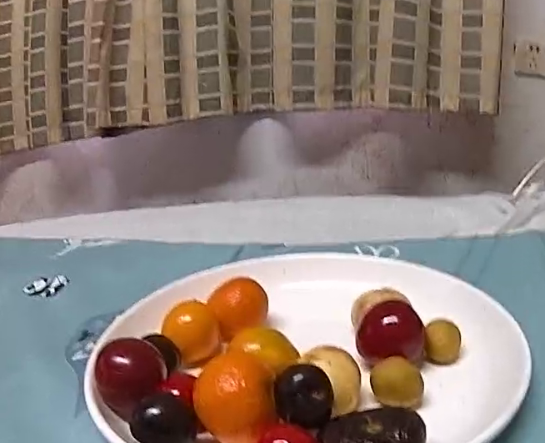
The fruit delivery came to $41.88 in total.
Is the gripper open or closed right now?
No gripper is visible in this photo, so I can't tell whether it's open or closed.

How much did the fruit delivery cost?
$41.88

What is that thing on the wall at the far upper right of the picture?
It looks like a wall power socket.

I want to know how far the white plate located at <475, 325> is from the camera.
30.3 centimetres

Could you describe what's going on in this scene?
An assortment of round fruits in orange, red, yellow-green and very dark colours sits on a dish, mostly gathered toward the left and front. The dish rests on a blue-green surface. Behind it, a checked curtain hangs near a pale wall.

